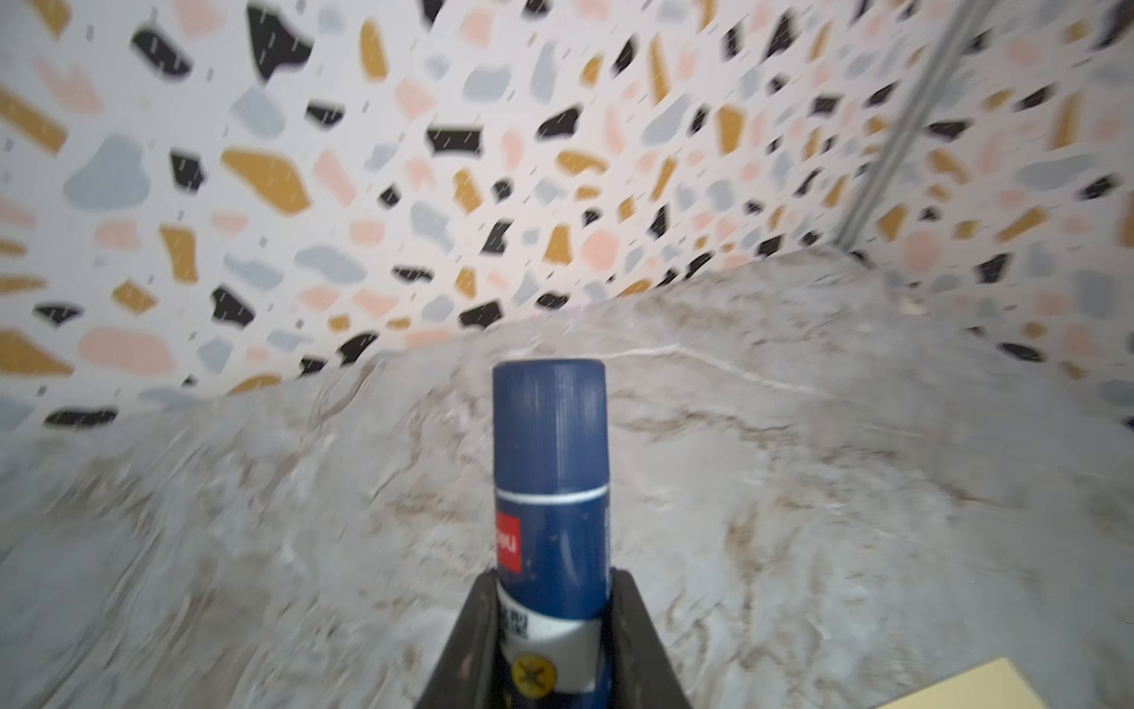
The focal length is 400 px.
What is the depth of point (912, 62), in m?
0.542
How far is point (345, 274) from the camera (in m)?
0.407
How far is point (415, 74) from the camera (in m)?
0.330
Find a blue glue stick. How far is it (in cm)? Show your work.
Location: (549, 394)
Edge pixels: (496, 535), (609, 533)
Span in the image = sqrt((609 - 496)^2 + (535 - 533)^2) = 113 px
Physical span: about 2.3 cm
Depth = focal length * physical span / span in the image = 400 * 2.3 / 113 = 8.1 cm
